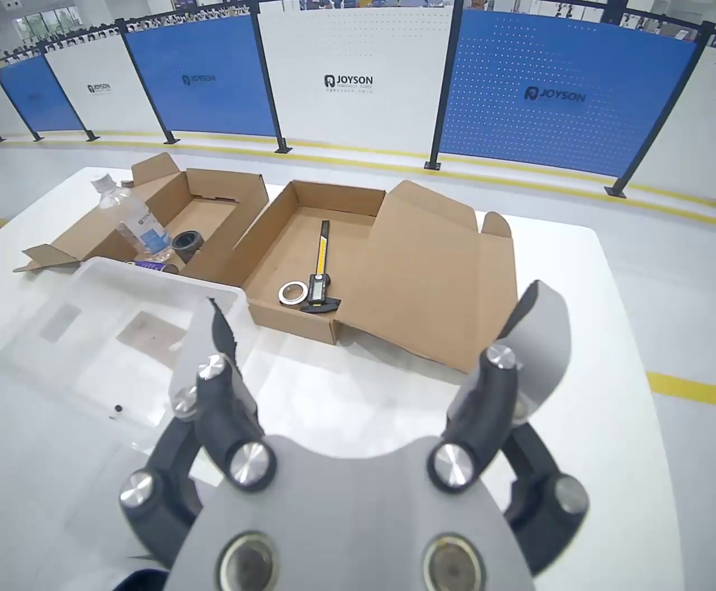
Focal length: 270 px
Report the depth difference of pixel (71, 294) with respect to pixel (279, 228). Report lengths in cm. -19.3
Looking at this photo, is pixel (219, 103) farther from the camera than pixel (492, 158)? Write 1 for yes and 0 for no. 1
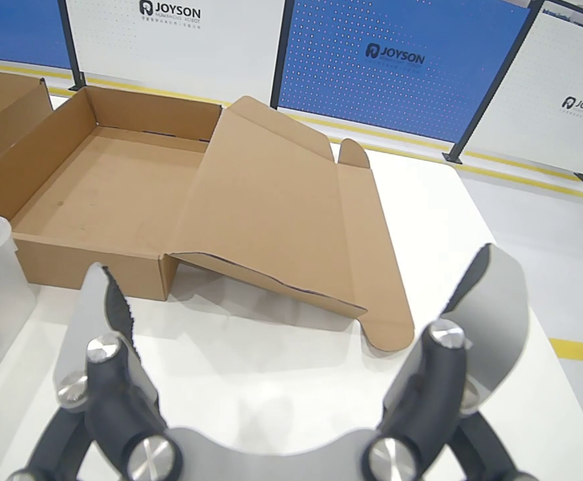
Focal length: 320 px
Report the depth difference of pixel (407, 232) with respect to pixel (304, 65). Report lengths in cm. -172.6
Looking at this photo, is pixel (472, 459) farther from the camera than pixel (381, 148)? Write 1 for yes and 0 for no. 0
